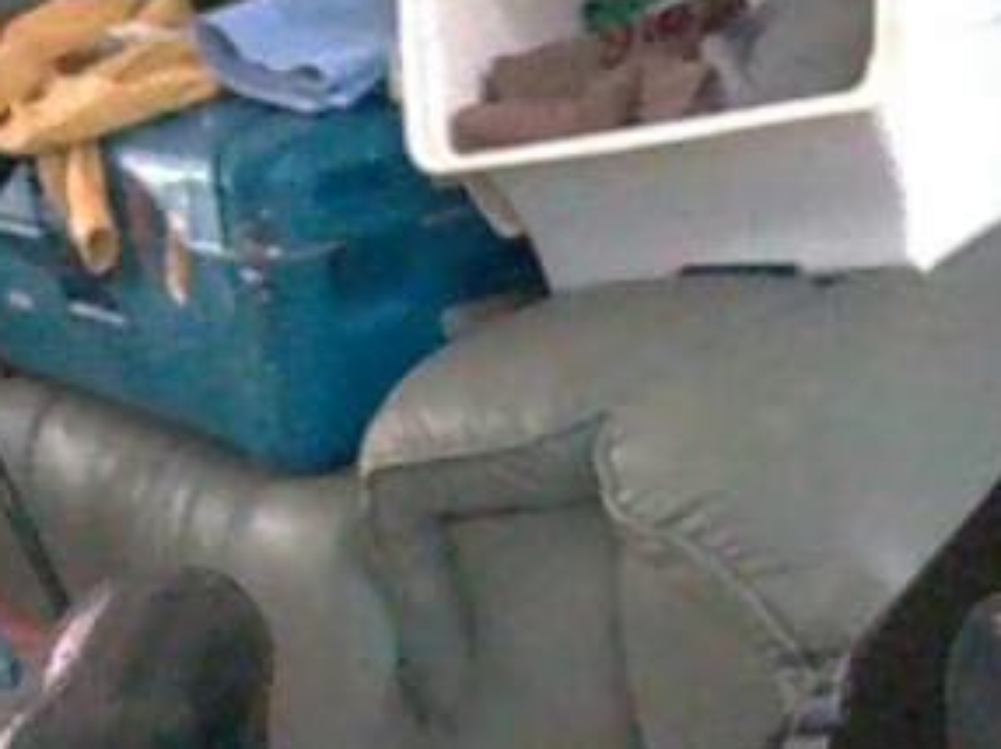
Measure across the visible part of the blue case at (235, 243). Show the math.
Real size ~ 24.6 cm
Edge pixels: (225, 99), (251, 452)
Size in pixels = sqrt((251 - 225)**2 + (452 - 99)**2) = 354 px
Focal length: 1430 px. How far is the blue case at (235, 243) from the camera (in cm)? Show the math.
Depth = focal length * real size / size in pixels = 1430 * 24.6 / 354 = 99.4 cm
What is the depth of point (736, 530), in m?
0.672
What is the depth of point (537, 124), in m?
0.887
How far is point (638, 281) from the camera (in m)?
0.916
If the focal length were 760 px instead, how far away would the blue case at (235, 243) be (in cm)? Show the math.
Depth = focal length * real size / size in pixels = 760 * 24.6 / 354 = 52.8 cm
